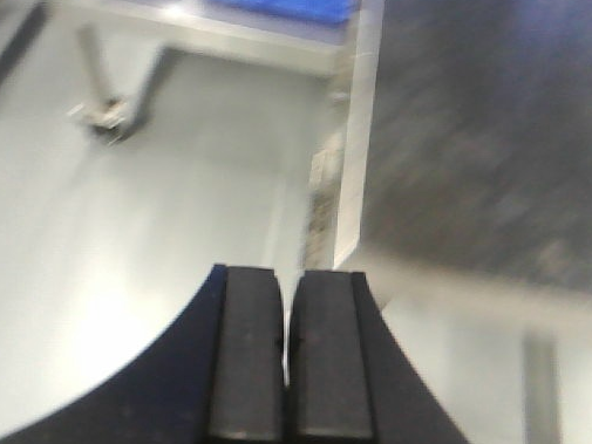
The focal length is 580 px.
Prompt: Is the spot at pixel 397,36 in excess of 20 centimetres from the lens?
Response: yes

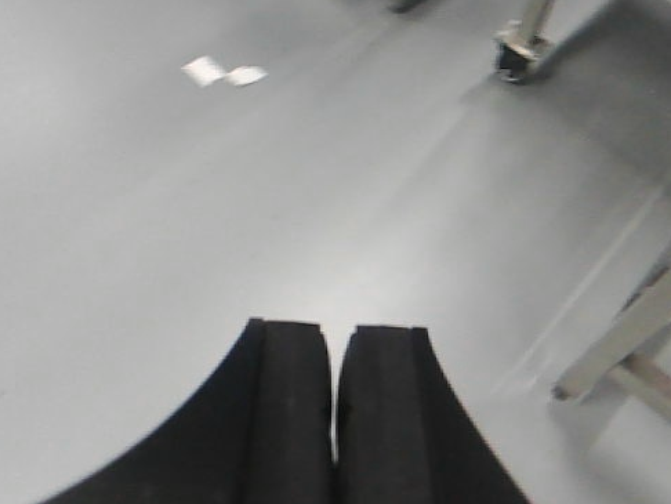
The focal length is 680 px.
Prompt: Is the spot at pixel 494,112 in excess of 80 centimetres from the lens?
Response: yes

